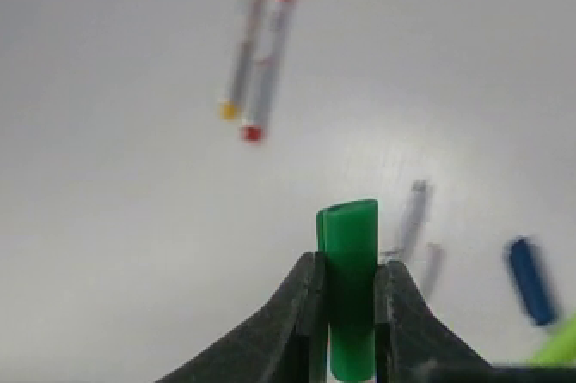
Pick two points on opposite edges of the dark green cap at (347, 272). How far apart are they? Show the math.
Real size: about 4.0 cm
Edge pixels: (347, 203), (347, 382)
Apparent size = 382 - 203 = 179 px
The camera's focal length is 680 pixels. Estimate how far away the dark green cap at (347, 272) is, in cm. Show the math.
Depth = focal length * real size / apparent size = 680 * 4.0 / 179 = 15.2 cm
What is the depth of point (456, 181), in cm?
35.7
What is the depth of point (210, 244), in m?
0.428
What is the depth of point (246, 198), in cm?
42.4
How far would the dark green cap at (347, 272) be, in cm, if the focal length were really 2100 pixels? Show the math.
Depth = focal length * real size / apparent size = 2100 * 4.0 / 179 = 46.9 cm
